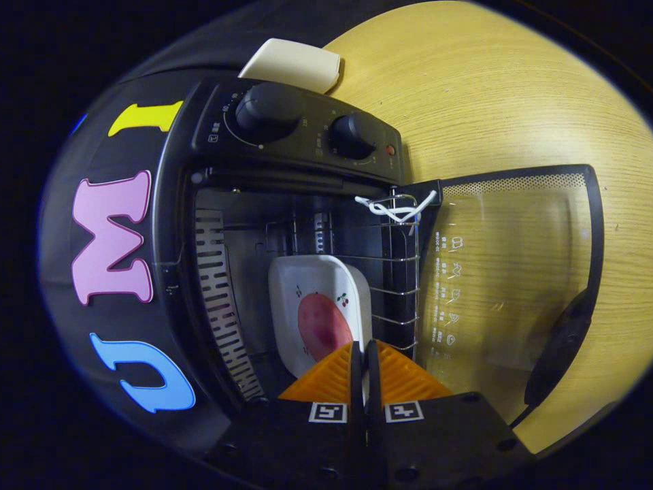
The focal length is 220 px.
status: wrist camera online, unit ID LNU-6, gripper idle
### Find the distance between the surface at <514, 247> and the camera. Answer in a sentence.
It's roughly 11.4 centimetres from the lens.

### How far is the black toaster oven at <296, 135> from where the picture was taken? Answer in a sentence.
Its depth is about 10.8 centimetres.

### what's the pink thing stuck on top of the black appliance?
a letter M

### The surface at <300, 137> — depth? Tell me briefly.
Roughly 11.0 centimetres.

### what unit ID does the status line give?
LNU-6

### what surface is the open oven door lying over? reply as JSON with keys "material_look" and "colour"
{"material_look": "wood grain", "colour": "light yellow-brown"}

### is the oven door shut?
No, the oven door is open.

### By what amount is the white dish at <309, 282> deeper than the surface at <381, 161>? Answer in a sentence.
It's 5.4 centimetres farther away.

